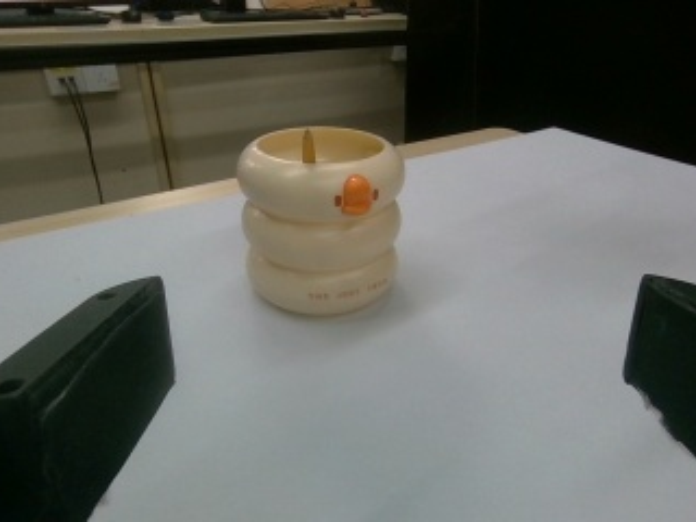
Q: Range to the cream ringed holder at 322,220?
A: ~26.1 cm
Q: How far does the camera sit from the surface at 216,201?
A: ~46.0 cm
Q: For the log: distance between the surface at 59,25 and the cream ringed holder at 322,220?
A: ~144.3 cm
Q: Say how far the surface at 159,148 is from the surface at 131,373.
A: ~151.6 cm
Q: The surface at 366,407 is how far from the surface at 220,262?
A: ~17.8 cm
